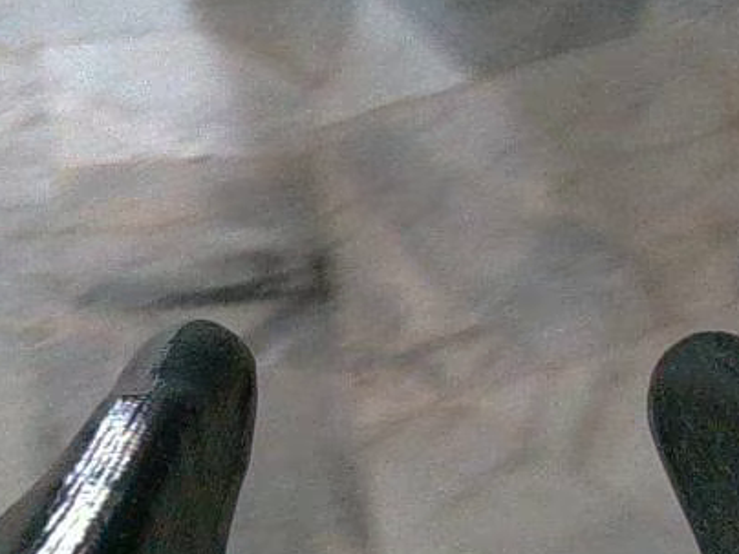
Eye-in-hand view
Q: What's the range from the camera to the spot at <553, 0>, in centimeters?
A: 86.5 cm
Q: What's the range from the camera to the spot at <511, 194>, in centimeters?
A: 81.3 cm
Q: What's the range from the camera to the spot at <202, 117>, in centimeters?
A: 85.3 cm
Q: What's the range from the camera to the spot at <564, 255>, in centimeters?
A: 79.7 cm
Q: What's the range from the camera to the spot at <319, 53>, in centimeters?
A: 86.3 cm
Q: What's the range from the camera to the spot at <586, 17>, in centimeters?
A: 85.8 cm
